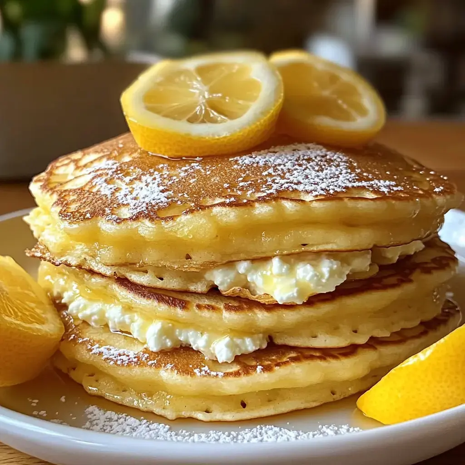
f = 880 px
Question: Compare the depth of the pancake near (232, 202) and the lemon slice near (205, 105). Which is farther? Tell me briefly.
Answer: I think the lemon slice.

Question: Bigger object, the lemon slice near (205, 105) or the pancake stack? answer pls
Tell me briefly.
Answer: the pancake stack

